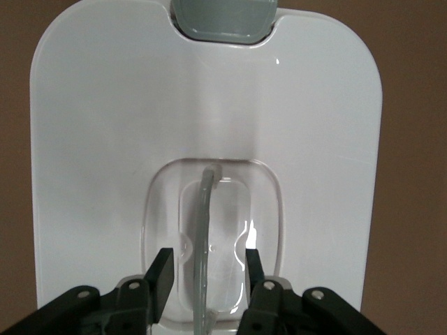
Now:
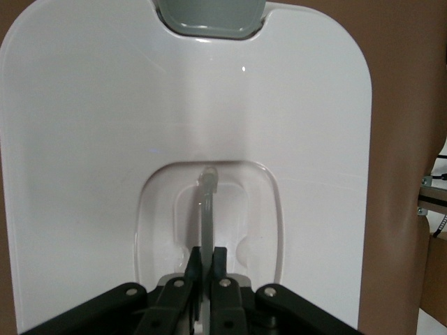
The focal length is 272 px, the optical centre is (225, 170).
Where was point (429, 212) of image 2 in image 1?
out of view
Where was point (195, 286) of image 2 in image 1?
on the gripper
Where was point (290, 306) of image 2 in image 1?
on the gripper
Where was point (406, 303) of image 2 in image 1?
out of view
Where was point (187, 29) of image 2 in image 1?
moved
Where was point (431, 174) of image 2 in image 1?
out of view
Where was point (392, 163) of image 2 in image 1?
out of view
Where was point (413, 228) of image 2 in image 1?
out of view
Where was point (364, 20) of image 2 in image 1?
out of view
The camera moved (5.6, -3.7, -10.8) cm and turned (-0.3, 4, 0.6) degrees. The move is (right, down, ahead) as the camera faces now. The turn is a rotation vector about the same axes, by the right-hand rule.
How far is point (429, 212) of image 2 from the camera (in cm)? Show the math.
Match in image 1: out of view, so can't triangulate
Depth ≈ 53.1 cm
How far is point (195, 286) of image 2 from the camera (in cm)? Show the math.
Match in image 1: it moves with the camera, so can't triangulate
Depth ≈ 12.6 cm
